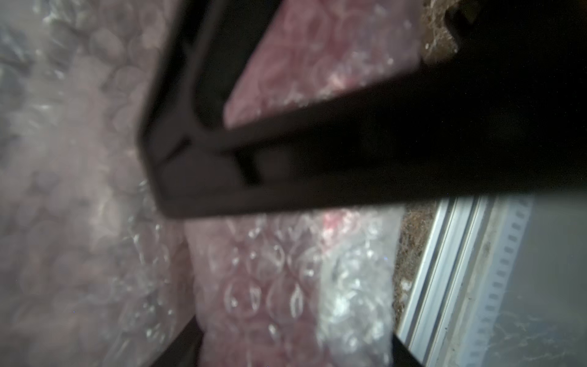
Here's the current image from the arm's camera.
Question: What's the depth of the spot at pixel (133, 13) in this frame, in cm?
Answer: 7.7 centimeters.

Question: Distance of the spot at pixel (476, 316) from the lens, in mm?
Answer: 188 millimeters.

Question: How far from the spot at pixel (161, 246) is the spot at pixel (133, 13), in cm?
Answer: 8.7 centimeters.

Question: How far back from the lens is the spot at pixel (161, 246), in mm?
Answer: 90 millimeters.

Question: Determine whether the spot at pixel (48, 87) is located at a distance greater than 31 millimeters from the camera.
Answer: Yes.

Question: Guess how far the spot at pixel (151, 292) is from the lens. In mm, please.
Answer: 91 millimeters.

